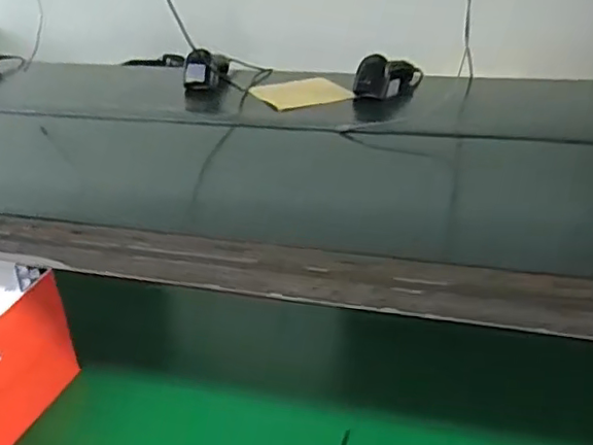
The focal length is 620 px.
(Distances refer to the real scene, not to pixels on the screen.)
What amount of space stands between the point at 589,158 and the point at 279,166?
91.8 cm

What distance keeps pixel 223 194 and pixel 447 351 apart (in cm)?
60.4

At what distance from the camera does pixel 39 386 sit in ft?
1.626

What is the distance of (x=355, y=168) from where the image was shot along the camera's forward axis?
133.4cm

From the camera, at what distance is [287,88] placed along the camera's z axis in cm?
135.3

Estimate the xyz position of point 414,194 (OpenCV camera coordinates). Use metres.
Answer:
(0.251, -0.060, 1.321)

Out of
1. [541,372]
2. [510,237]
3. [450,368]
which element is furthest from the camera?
[510,237]

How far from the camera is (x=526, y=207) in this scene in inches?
71.14

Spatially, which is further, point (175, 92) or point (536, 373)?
point (175, 92)

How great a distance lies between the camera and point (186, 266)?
0.723 m

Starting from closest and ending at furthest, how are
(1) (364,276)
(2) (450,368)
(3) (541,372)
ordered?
(1) (364,276) → (3) (541,372) → (2) (450,368)

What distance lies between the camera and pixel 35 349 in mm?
486

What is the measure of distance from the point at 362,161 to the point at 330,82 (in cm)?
18.4

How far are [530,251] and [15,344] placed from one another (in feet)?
5.510

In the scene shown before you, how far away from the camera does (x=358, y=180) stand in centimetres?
133.7

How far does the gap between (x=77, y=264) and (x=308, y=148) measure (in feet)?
2.305

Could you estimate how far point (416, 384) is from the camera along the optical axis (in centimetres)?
141.9

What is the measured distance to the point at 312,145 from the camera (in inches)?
52.14

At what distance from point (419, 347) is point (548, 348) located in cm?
27.7

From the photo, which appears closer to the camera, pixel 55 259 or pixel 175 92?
pixel 55 259

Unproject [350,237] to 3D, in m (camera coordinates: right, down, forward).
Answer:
(0.118, 0.033, 1.357)

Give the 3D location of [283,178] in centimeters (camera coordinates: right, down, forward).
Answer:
(-2.8, -9.5, 134.4)

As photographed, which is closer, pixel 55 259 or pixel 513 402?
pixel 55 259
